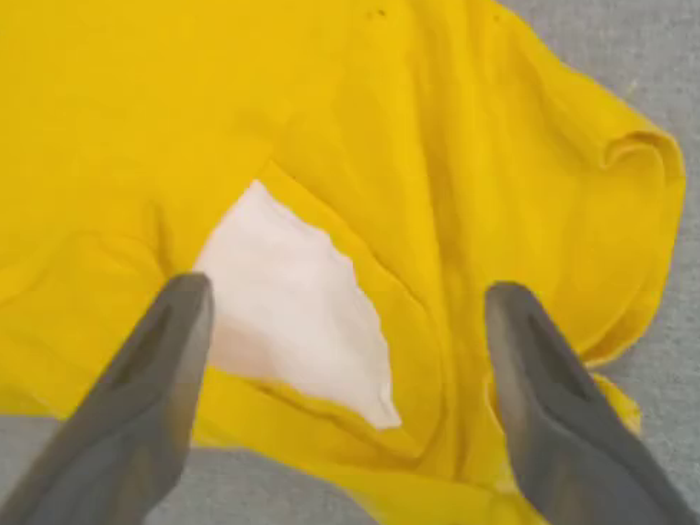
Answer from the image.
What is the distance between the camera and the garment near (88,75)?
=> About 18.9 cm.
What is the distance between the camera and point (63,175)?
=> About 18.8 cm.
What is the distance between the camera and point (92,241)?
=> About 17.8 cm.
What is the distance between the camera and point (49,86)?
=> About 19.2 cm.
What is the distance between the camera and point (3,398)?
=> About 18.6 cm.
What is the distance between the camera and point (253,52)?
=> About 17.7 cm.
